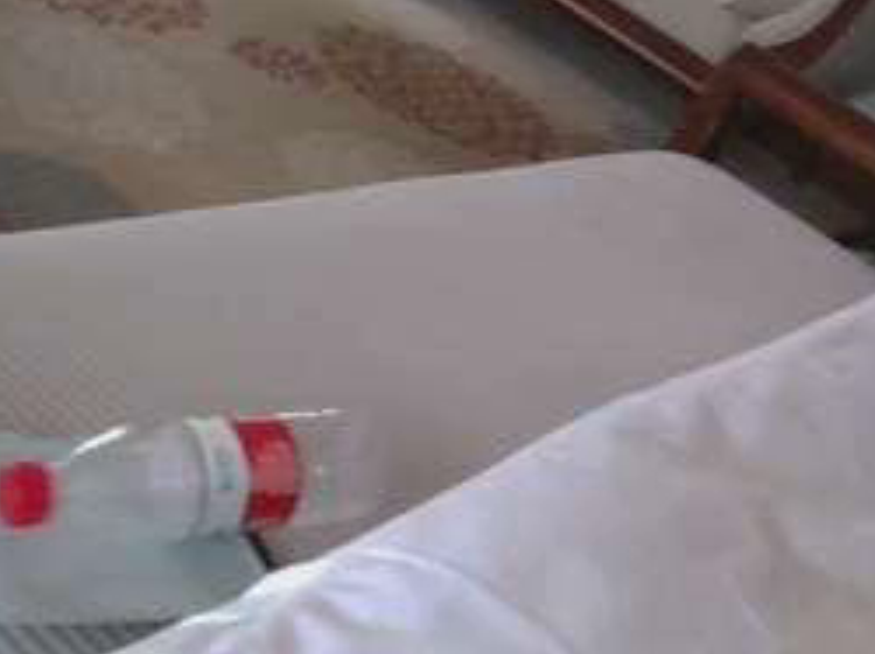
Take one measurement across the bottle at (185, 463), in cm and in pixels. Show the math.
Real span ≈ 6.0 cm
Edge pixels: (180, 422), (195, 536)
Apparent span = √((195 − 180)² + (536 − 422)²) = 115 px
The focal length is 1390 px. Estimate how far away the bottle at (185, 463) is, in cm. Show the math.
Distance from the camera = focal length × real span ÷ apparent span = 1390 × 6.0 ÷ 115 = 72.5 cm
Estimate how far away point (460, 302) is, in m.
1.138
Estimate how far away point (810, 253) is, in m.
1.694
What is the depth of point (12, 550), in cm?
66.0
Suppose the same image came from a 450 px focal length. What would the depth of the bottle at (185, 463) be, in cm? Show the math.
Distance from the camera = focal length × real span ÷ apparent span = 450 × 6.0 ÷ 115 = 23.5 cm
